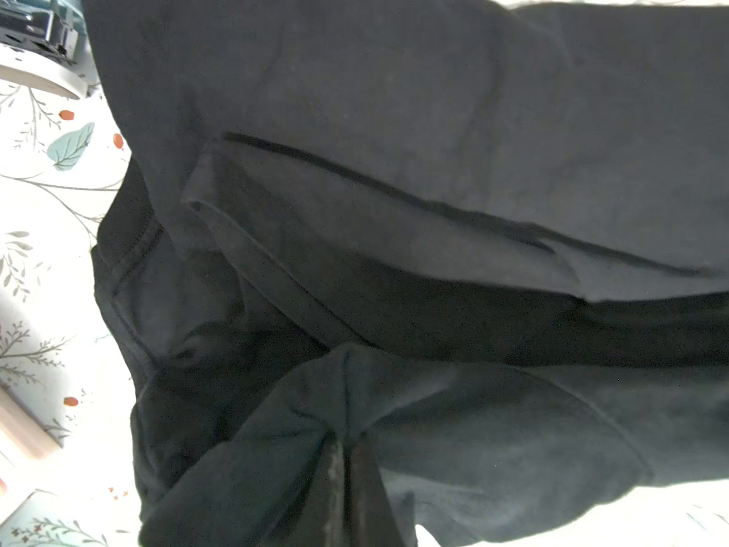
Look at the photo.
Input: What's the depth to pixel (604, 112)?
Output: I'd estimate 6.5in.
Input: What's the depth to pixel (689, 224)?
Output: I'd estimate 6.8in.
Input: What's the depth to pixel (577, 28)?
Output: I'd estimate 6.6in.
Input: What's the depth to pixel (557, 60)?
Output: I'd estimate 6.3in.
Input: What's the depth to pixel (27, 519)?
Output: I'd estimate 6.9in.
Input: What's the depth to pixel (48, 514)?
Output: I'd estimate 6.9in.
